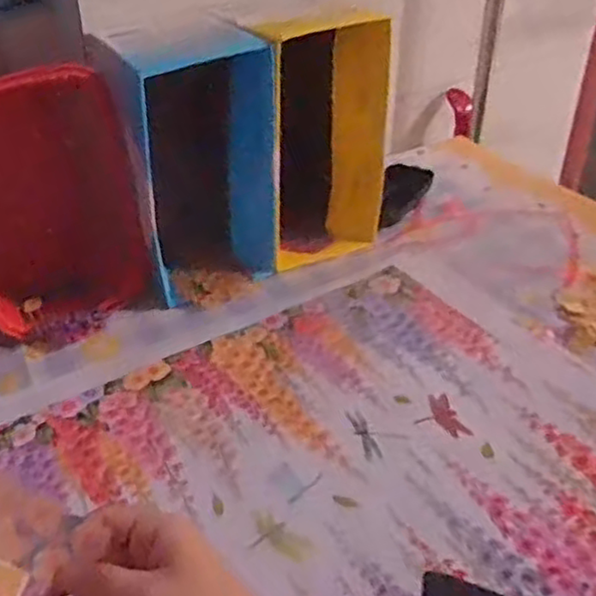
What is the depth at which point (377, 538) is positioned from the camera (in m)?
0.442

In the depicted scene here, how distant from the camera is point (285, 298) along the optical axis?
63.6cm

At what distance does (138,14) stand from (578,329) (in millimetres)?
457

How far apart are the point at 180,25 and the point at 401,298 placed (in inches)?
12.51

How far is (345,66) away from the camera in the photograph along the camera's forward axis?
24.08 inches

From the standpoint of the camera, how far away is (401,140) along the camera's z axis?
0.995m

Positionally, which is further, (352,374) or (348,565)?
(352,374)

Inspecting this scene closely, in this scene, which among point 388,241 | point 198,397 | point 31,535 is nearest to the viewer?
point 31,535

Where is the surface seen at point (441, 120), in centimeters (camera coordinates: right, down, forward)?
(19.6, -26.1, 102.0)

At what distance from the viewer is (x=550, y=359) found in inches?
22.47

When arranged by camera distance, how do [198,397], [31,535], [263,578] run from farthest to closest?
[198,397] → [263,578] → [31,535]

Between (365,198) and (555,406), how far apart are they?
24.5 centimetres

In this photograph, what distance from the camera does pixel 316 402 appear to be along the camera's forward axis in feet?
1.717

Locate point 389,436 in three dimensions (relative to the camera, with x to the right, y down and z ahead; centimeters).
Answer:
(5.7, 9.2, 50.4)

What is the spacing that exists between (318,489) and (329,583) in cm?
6.3

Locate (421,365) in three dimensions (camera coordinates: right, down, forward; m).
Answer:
(0.087, 0.048, 0.557)

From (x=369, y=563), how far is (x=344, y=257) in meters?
0.318

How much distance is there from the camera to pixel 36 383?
52.7 cm

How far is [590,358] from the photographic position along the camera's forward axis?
1.894ft

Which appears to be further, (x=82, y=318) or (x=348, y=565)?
(x=82, y=318)

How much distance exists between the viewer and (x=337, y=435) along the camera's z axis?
0.500 meters

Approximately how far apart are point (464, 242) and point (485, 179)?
139 millimetres

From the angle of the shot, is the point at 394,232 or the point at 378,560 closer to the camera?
the point at 378,560
